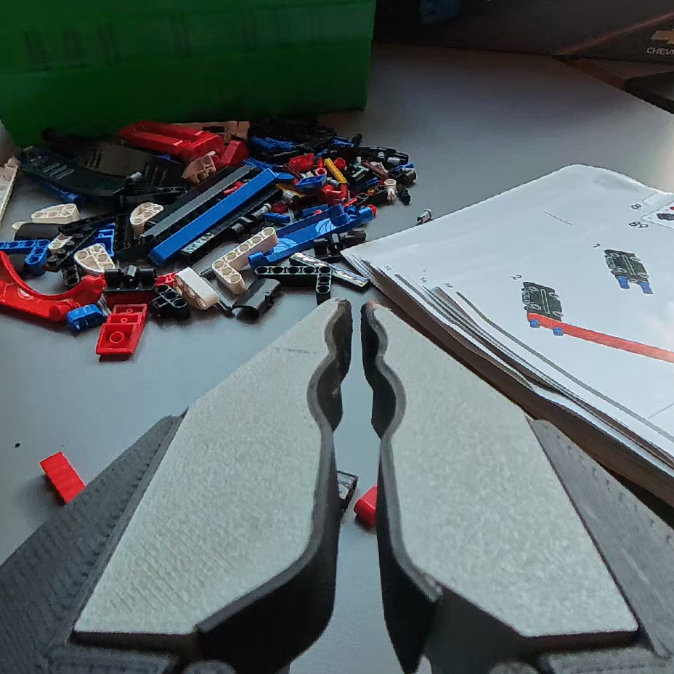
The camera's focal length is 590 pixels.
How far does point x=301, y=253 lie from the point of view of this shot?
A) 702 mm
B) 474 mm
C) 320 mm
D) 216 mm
C

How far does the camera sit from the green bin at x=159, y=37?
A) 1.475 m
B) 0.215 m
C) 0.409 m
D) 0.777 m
C

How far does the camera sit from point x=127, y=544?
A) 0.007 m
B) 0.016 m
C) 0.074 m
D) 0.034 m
C

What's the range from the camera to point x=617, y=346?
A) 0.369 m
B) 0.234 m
B

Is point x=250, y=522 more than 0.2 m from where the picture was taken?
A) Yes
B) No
B

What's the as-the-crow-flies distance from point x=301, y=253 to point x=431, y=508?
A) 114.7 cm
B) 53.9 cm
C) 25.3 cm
C

